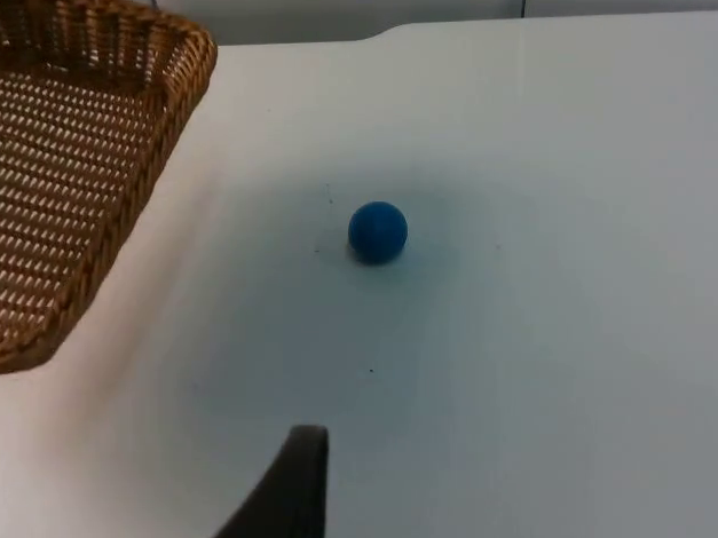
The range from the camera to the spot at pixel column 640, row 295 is 49.2 cm.
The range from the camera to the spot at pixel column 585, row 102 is 64.9 cm.
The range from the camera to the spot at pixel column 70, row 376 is 48.7 cm.
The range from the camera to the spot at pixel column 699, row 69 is 66.8 cm.
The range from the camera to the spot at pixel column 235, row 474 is 42.6 cm.
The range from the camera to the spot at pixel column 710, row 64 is 67.1 cm.
